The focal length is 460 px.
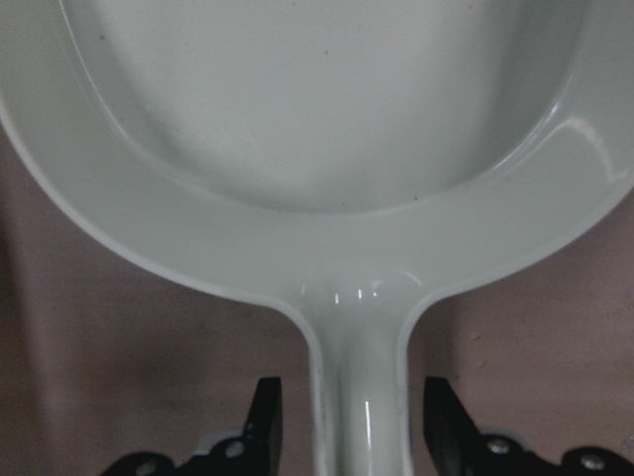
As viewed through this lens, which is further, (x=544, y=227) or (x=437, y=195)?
(x=437, y=195)

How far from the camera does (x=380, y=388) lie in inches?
5.72

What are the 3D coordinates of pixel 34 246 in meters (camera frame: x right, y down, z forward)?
(-0.122, 0.004, 0.197)

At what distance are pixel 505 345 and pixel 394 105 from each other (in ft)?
0.39

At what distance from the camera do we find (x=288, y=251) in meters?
0.17

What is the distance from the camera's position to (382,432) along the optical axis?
14.4cm

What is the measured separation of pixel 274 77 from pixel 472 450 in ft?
0.47

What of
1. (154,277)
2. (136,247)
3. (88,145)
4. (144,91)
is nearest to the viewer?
(136,247)

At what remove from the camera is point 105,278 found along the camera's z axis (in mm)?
201

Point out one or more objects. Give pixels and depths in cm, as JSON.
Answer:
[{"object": "dustpan", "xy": [327, 128], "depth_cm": 18.6}]

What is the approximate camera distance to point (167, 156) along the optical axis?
186 millimetres

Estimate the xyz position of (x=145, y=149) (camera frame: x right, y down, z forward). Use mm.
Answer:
(-69, -35, 184)

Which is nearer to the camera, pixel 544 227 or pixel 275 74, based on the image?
pixel 544 227

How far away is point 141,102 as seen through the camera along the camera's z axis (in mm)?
181

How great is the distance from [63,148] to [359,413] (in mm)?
126

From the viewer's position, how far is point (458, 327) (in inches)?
8.26

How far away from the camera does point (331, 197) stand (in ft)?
0.63

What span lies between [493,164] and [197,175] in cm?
12.2
